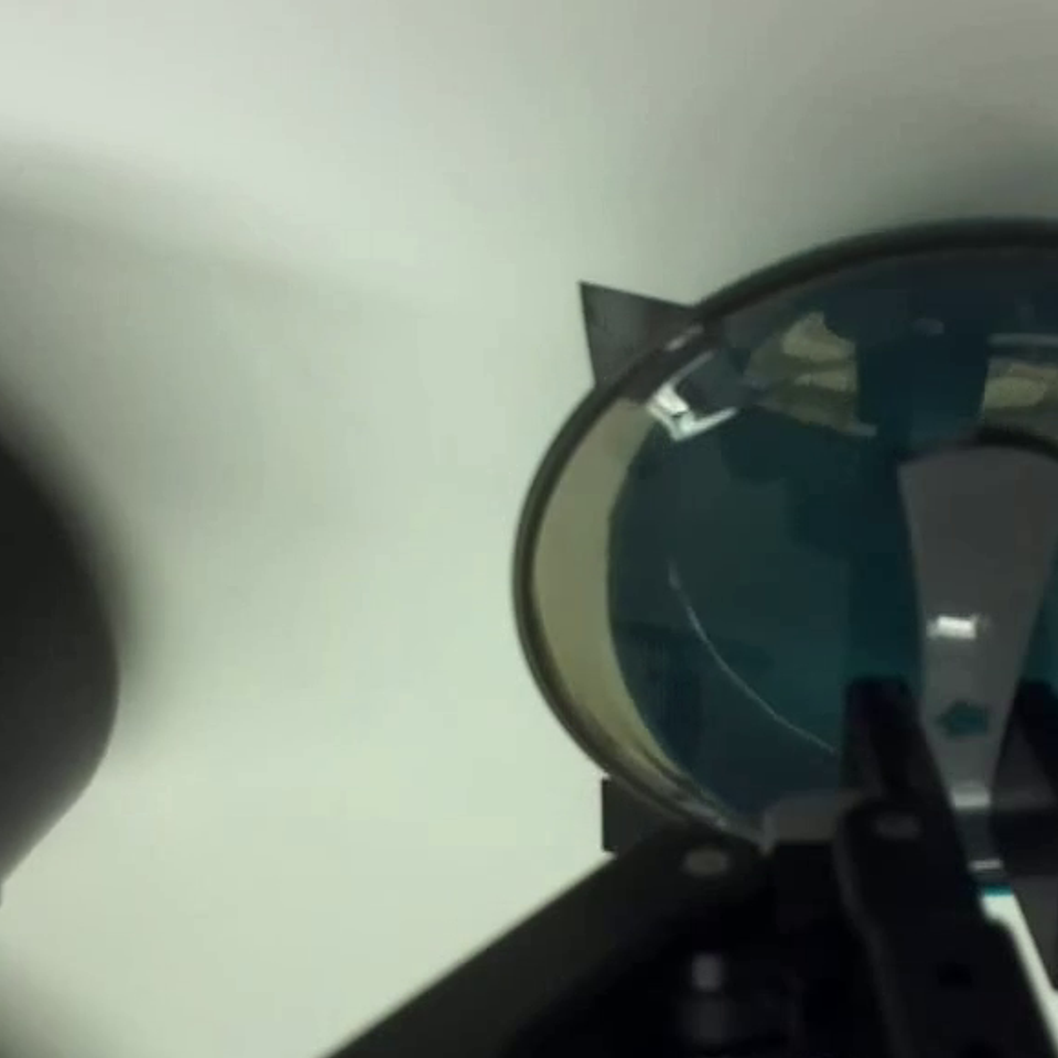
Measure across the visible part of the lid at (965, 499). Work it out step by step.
Physical size ≈ 6.2 cm
Edges: (949, 227), (980, 738)
Size in the image = sqrt((980 - 949)^2 + (738 - 227)^2) = 512 px
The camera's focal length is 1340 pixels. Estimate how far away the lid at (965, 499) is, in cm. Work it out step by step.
Depth = focal length * physical size / size in the image = 1340 * 6.2 / 512 = 16.2 cm
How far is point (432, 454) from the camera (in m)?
0.24
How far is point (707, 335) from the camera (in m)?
0.17
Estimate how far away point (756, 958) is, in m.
0.12
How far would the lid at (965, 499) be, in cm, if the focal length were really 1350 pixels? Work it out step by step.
Depth = focal length * physical size / size in the image = 1350 * 6.2 / 512 = 16.3 cm
